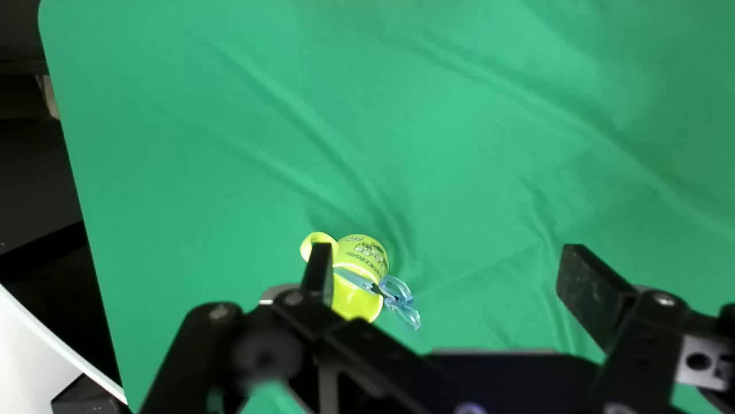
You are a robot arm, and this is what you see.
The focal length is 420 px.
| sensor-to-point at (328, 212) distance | 56.4 cm |
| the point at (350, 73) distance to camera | 50.6 cm |
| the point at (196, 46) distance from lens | 52.3 cm |
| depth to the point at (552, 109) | 48.4 cm |
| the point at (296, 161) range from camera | 54.9 cm |
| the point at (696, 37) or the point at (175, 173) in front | the point at (696, 37) |
